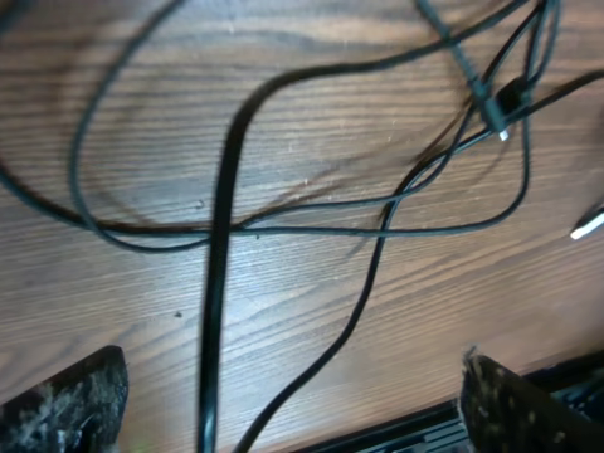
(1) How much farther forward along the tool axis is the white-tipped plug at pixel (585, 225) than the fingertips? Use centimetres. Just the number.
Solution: 23.0
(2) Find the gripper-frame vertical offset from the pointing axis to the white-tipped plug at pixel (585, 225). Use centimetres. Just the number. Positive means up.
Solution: -7.3
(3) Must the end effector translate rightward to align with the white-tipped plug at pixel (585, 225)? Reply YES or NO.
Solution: YES
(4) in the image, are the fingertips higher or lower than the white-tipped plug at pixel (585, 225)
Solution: lower
